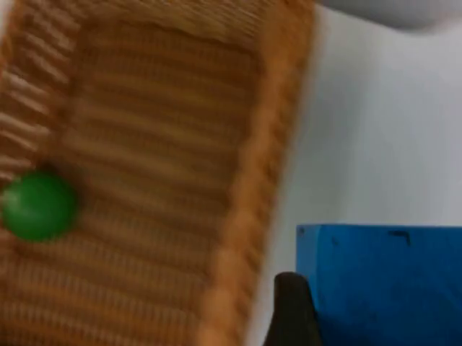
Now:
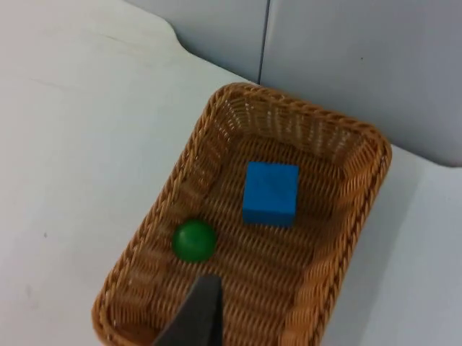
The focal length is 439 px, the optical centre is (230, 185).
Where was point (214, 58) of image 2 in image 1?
out of view
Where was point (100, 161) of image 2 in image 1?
out of view
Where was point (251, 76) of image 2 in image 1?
out of view
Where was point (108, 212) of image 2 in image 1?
out of view
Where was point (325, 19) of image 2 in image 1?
out of view
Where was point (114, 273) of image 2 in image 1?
out of view
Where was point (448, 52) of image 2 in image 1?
out of view
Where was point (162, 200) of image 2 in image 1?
out of view
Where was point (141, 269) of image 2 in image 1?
out of view
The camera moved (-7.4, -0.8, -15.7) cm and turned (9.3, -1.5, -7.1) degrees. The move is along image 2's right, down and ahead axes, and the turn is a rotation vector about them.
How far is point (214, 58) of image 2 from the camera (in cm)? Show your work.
Match in image 1: out of view, so can't triangulate
Depth by eye: about 58.4 cm
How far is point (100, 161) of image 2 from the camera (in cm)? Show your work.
Match in image 1: out of view, so can't triangulate
Depth by eye: about 49.7 cm
